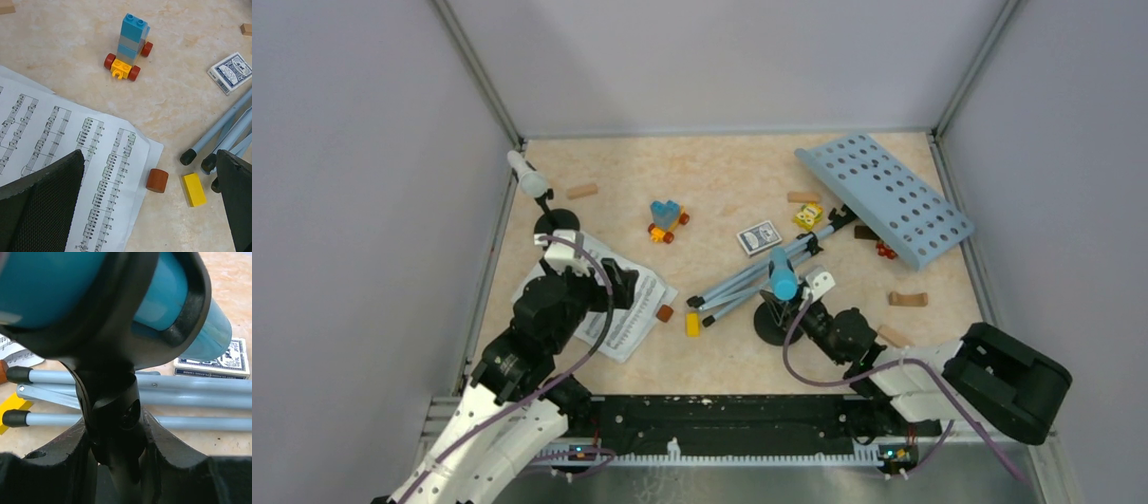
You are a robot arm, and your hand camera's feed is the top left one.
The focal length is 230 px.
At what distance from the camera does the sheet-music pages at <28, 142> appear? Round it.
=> 32 centimetres
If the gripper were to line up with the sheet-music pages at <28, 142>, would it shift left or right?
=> left
